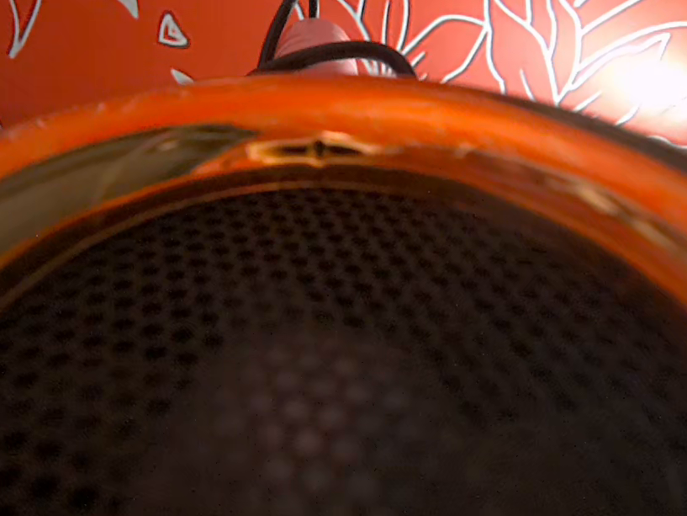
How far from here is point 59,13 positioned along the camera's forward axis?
24.98 inches

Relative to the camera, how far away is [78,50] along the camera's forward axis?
0.659 m

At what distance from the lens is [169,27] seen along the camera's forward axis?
25.76 inches

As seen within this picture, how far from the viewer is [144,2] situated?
2.090ft

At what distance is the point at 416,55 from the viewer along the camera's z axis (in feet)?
2.288

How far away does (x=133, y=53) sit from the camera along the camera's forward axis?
666mm

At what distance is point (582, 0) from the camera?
681 millimetres

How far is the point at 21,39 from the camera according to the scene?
2.121 feet
